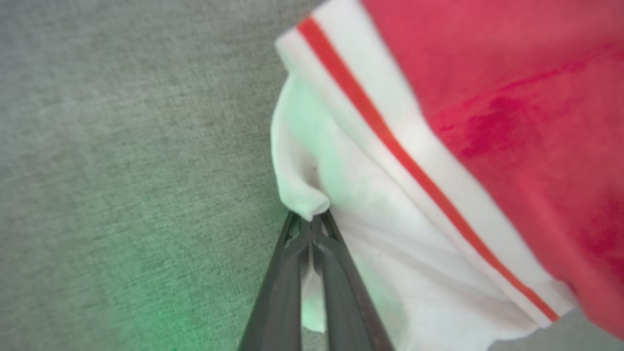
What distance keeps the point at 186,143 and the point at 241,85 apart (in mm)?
27

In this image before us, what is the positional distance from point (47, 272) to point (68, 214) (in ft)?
0.089

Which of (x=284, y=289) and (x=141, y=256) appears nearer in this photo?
(x=284, y=289)

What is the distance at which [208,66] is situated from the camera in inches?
3.08

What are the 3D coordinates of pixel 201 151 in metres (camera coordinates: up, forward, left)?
(0.006, 0.083, 0.038)

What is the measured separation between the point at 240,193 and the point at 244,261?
27 mm

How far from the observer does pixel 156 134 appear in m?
0.080

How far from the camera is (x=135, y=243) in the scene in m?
0.086

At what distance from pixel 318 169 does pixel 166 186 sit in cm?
5.5

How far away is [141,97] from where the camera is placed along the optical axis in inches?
3.07

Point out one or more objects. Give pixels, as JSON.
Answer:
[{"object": "white sleeve", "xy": [302, 161]}]

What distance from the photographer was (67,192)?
0.081 m

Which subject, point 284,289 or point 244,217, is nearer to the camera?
point 284,289

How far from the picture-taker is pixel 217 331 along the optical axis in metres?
0.097

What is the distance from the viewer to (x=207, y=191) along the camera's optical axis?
85 millimetres

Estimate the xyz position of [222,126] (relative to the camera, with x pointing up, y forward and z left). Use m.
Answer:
(0.015, 0.082, 0.030)

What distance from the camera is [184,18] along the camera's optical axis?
75mm
